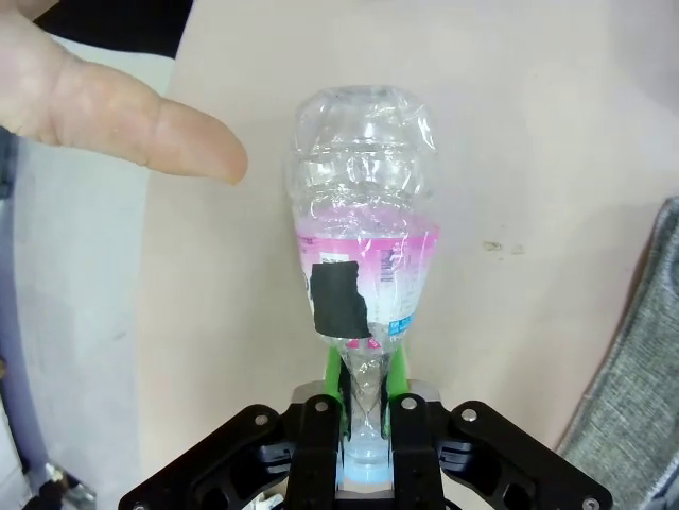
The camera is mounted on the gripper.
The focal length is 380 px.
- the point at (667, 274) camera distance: 15.4 centimetres
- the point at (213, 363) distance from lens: 19.3 centimetres
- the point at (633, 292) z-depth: 18.0 centimetres
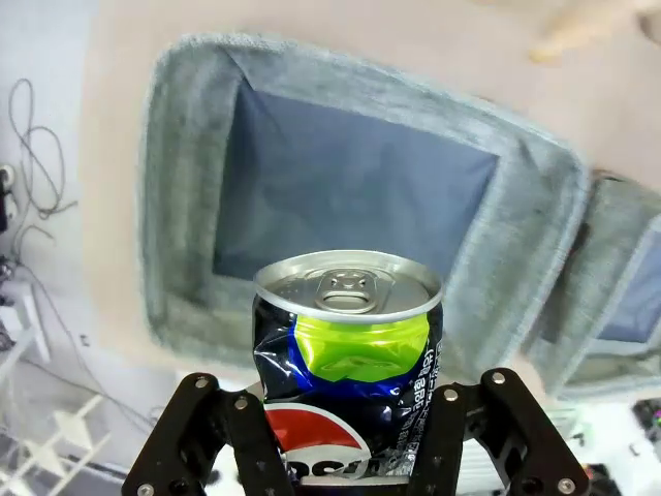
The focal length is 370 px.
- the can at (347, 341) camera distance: 9.8 centimetres
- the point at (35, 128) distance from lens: 99.5 centimetres
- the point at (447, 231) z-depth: 30.7 centimetres
